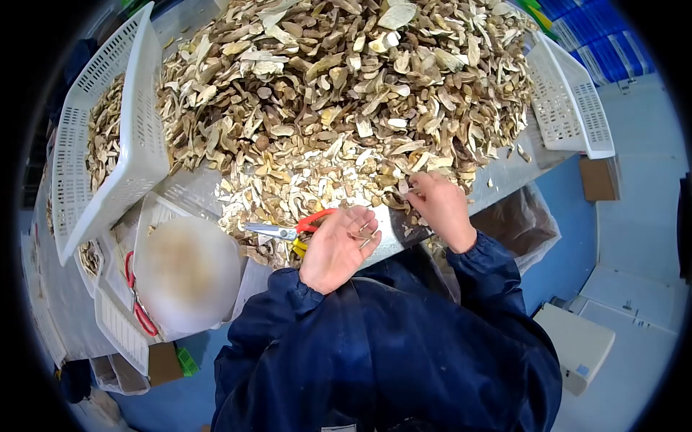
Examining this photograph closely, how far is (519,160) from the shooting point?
46.8cm

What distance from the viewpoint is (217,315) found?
0.357 m

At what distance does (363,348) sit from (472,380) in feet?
0.393

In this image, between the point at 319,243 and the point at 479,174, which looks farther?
the point at 479,174

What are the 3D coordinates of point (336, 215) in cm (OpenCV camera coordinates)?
(-2.9, -1.9, 30.4)

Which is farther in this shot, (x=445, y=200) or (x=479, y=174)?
(x=479, y=174)

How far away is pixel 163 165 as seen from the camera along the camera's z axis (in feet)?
1.026

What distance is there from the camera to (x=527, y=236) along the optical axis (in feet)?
2.252

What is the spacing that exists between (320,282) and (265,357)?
0.125 m

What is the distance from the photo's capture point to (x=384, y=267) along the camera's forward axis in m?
0.445

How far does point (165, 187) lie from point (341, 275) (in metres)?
0.412

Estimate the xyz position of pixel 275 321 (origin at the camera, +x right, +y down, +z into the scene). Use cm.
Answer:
(-12.2, 13.8, 29.4)

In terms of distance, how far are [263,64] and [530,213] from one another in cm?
90.7

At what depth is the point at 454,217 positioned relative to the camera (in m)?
0.302

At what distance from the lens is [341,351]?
205mm

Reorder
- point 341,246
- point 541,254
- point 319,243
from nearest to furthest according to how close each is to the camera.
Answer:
point 319,243, point 341,246, point 541,254

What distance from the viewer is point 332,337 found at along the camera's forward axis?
220mm

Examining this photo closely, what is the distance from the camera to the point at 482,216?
37.34 inches

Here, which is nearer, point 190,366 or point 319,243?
point 319,243

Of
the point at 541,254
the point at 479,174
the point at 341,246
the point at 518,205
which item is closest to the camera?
the point at 341,246

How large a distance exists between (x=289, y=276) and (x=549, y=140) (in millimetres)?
822

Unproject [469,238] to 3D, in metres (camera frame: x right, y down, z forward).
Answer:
(0.168, 0.014, 0.306)

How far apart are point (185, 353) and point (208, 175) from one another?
1589mm
